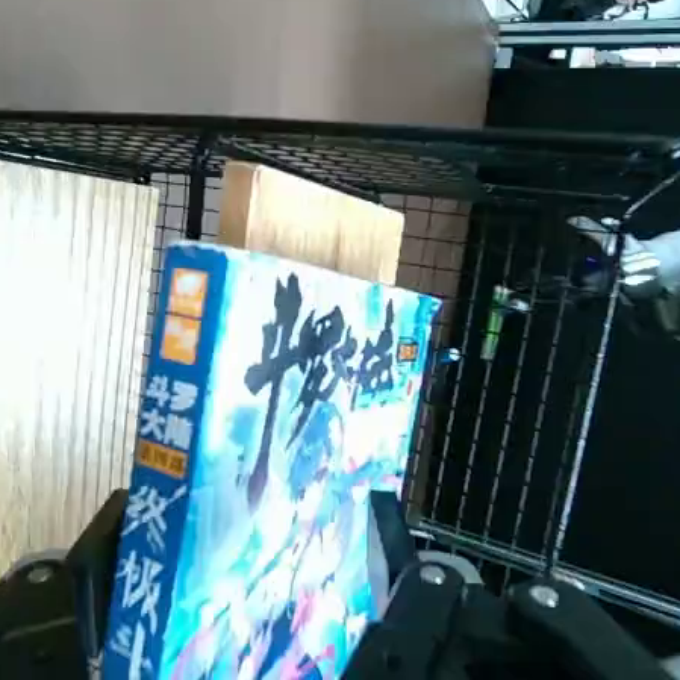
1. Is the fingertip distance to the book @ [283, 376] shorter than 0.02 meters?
No.
